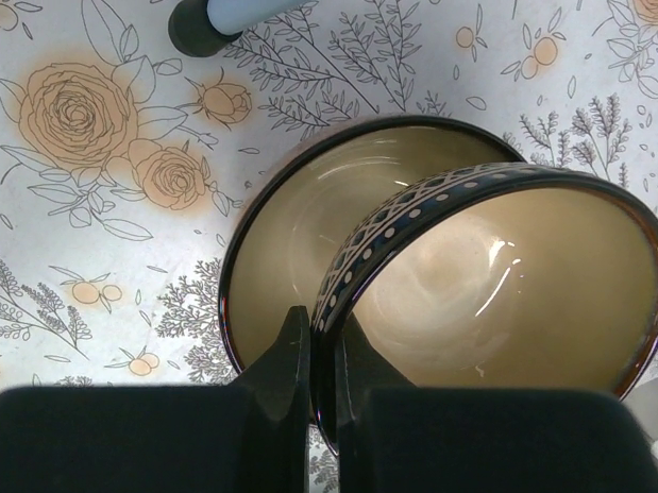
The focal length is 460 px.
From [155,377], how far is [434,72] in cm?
20.0

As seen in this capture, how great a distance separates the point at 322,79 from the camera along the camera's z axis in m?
0.193

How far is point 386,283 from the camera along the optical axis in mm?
165

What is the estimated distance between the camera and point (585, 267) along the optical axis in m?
0.150

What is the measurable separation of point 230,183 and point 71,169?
63 mm

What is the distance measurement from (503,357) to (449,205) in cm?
8.9

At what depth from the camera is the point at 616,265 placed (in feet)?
0.466

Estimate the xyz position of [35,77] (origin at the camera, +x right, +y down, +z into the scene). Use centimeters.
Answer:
(-10.8, -6.2, 16.9)

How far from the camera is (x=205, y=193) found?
0.201 m

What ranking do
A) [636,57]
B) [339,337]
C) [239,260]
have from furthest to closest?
[636,57] > [239,260] > [339,337]

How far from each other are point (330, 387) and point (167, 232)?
12.5cm

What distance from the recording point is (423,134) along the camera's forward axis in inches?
7.17

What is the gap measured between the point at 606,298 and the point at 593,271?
0.010 meters

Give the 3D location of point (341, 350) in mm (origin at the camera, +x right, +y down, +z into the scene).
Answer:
(3, 23, 102)

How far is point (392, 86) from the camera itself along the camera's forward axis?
200mm

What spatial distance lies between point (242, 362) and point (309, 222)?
63 mm

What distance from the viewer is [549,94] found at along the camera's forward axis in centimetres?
21.9

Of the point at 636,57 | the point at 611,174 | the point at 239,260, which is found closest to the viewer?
the point at 239,260

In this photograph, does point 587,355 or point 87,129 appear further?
point 87,129

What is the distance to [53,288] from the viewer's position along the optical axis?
7.95 inches

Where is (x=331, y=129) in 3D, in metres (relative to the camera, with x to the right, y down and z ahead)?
(0.001, -0.051, 0.202)

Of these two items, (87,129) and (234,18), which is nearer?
(234,18)

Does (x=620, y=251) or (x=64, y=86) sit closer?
(x=620, y=251)
